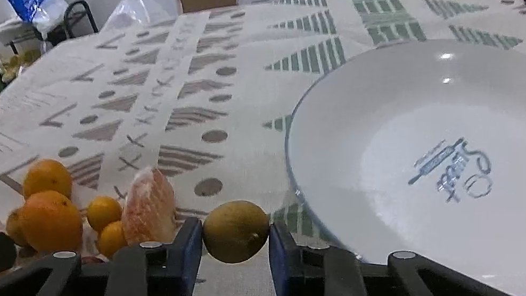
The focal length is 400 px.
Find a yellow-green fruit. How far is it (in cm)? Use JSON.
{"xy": [237, 227], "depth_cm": 13.1}
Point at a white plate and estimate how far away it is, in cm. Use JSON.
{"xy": [476, 159], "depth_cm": 21.3}
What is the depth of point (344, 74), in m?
0.259
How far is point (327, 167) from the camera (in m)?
0.216
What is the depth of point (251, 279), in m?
0.194
